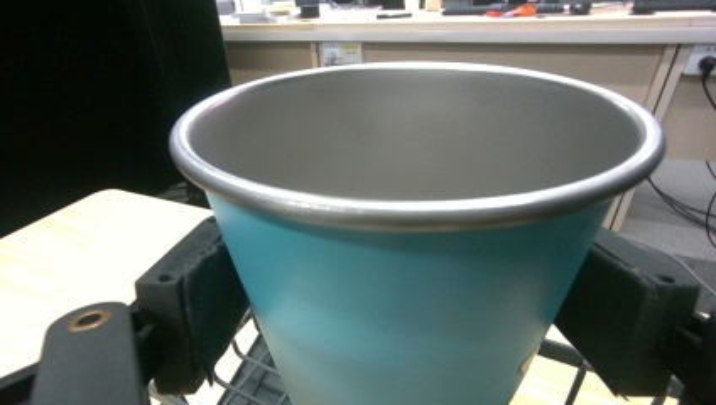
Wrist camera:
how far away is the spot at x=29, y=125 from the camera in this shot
The z-distance from the camera to the spot at x=29, y=125 is 93.3 cm.
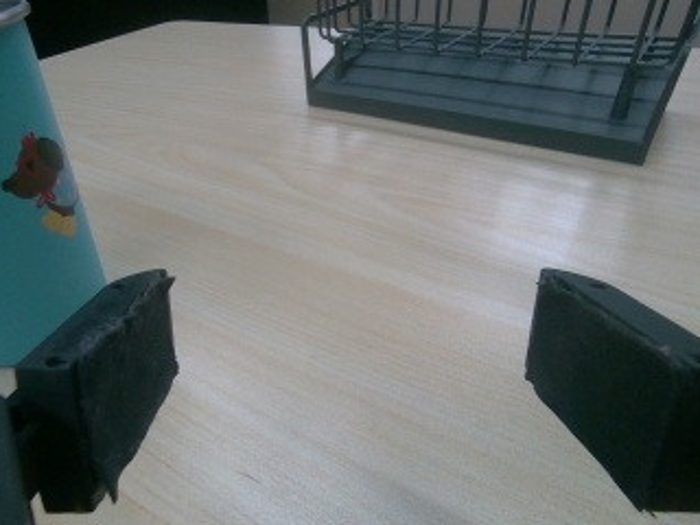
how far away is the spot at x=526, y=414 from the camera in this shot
The z-distance from the camera to the spot at x=526, y=414 is 15.1 cm.
